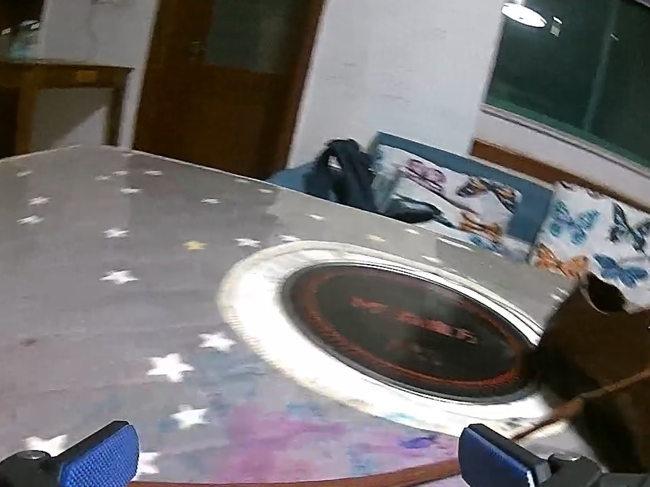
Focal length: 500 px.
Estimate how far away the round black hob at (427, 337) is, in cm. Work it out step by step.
Physical size ≈ 21.6 cm
Opposite edges: (282, 289), (526, 370)
Size in pixels = sqrt((526 - 282)^2 + (370 - 289)^2) = 257 px
Distance = focal length * physical size / size in pixels = 500 * 21.6 / 257 = 42.0 cm
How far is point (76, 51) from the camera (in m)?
2.318
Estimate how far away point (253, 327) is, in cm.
34.1
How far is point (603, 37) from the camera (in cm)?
214.4
